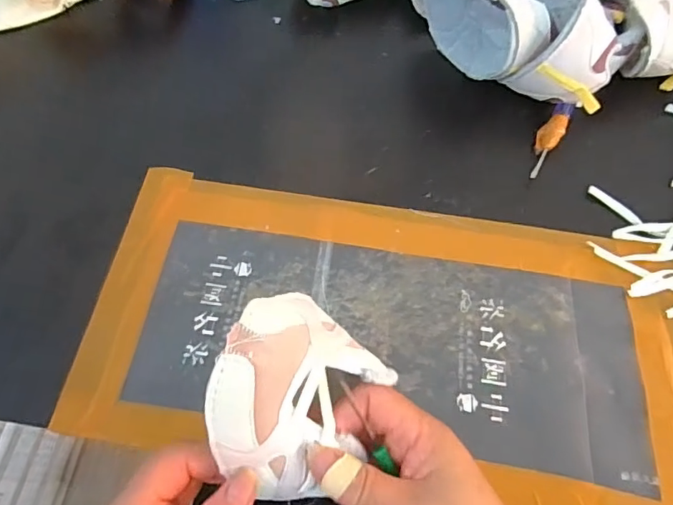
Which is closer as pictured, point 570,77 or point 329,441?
point 329,441

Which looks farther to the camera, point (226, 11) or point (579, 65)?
point (226, 11)

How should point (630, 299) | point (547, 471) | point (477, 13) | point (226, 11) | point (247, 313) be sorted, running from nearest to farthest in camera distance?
point (247, 313)
point (547, 471)
point (630, 299)
point (477, 13)
point (226, 11)

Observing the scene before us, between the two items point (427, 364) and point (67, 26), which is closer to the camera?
point (427, 364)

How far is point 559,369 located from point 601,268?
0.301 feet

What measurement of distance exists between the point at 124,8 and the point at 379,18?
30.3cm

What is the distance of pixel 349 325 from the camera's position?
38.1cm

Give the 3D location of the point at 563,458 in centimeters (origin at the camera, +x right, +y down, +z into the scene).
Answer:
(14.4, 13.0, 35.4)

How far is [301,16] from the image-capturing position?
55.0 cm

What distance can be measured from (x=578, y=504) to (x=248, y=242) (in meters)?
0.283

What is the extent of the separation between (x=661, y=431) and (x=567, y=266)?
121 millimetres

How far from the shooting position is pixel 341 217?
42.5cm

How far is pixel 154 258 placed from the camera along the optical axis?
401 mm

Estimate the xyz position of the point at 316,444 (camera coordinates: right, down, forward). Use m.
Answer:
(-0.012, 0.101, 0.282)

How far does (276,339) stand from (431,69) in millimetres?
405

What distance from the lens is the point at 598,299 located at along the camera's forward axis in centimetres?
40.1

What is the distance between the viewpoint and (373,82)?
1.870ft

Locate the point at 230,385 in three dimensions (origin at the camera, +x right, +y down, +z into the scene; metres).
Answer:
(-0.054, 0.065, 0.258)

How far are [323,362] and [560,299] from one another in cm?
20.6

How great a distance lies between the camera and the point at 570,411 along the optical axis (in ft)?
1.195

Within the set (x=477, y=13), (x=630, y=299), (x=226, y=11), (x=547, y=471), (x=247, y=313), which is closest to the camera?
(x=247, y=313)

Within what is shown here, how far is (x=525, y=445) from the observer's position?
35.6cm

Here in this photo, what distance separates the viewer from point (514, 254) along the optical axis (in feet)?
1.363
